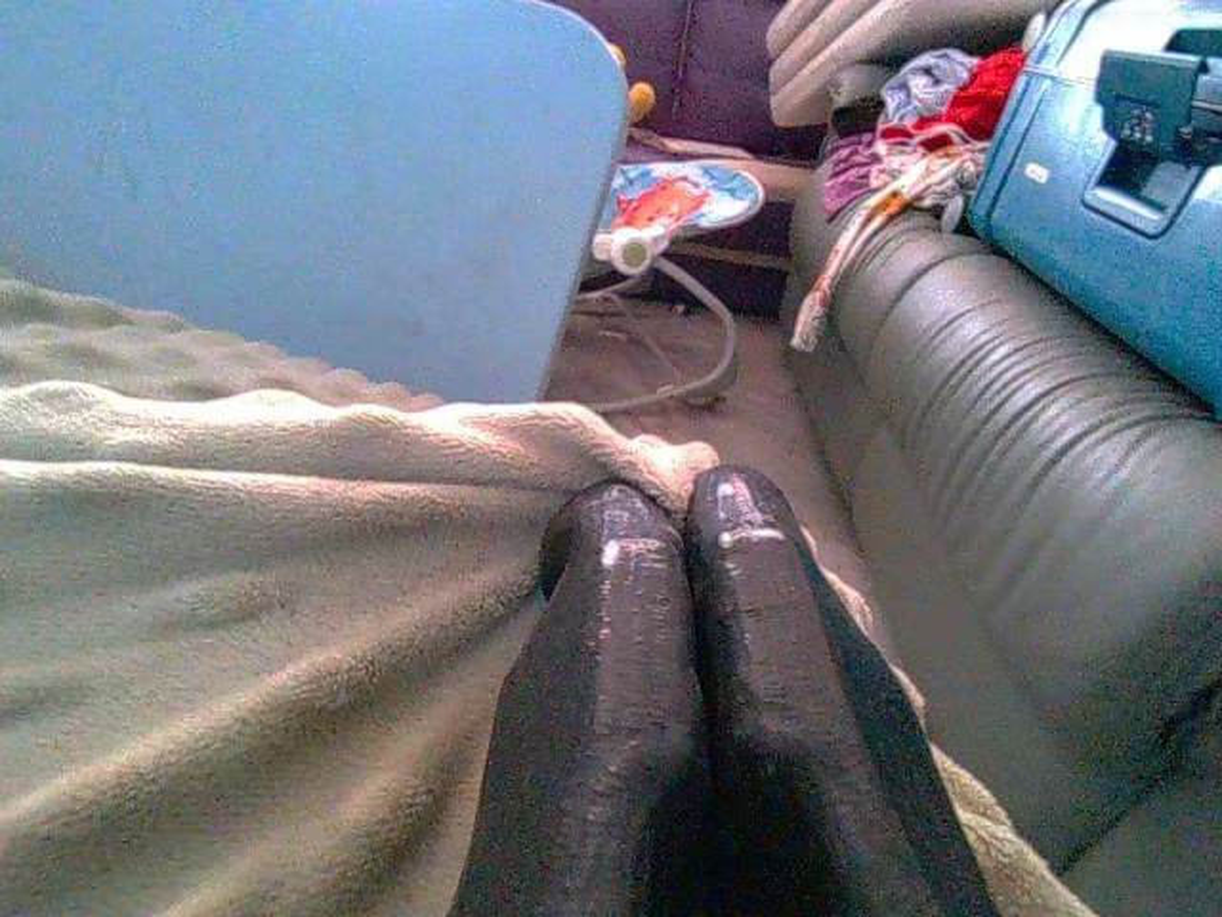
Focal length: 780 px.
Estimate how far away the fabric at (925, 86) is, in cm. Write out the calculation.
Physical size ≈ 14.7 cm
Endpoints: (891, 121), (960, 52)
Size in the image = sqrt((960 - 891)^2 + (121 - 52)^2) = 98 px
Distance = focal length * physical size / size in the image = 780 * 14.7 / 98 = 117.0 cm
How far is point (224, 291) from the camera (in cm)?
33.6
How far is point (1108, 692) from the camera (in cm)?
50.1
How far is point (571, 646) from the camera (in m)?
0.065
